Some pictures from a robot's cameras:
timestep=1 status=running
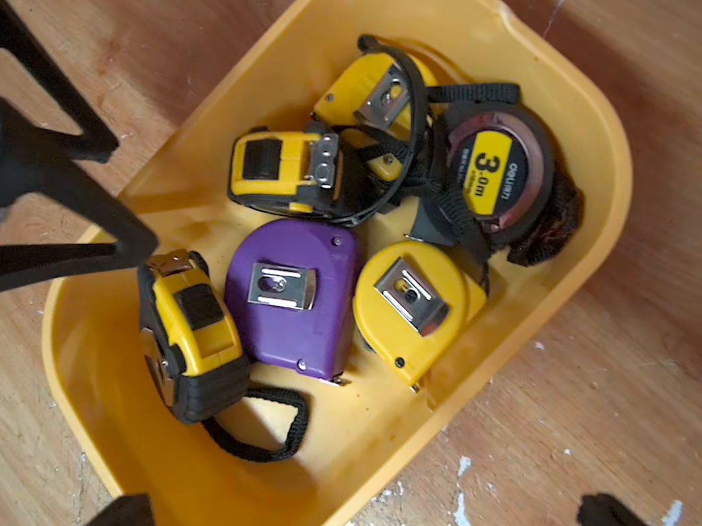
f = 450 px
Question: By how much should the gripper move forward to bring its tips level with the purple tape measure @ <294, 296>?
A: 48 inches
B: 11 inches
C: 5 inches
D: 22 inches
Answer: C

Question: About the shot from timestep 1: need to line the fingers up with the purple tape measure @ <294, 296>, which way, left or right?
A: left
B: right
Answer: A

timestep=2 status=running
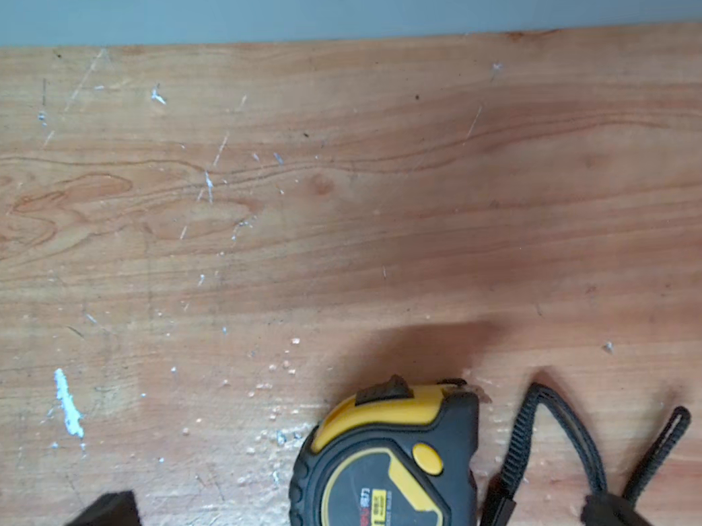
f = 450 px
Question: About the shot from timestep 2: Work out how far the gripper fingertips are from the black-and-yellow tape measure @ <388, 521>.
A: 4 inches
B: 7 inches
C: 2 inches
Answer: C

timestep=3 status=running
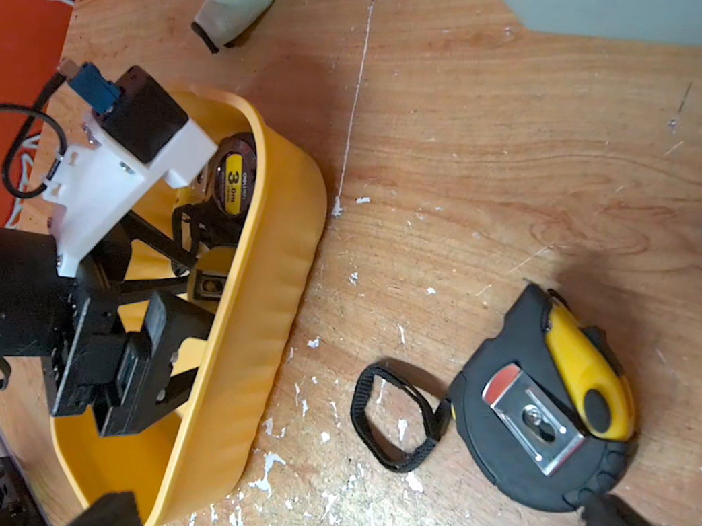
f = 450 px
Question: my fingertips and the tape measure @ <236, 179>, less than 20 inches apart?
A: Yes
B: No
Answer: A

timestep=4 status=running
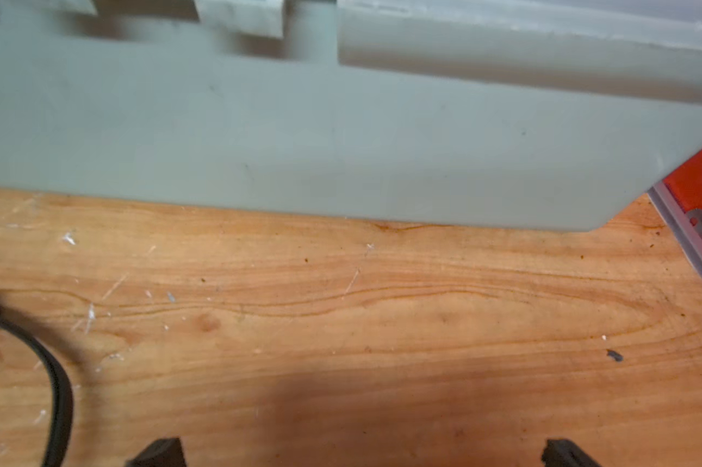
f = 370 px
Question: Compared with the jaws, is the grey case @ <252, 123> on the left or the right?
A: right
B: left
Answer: B

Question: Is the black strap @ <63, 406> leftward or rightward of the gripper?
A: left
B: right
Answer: A

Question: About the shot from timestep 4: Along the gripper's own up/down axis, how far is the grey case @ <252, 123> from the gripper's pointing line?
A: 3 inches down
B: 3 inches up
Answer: B

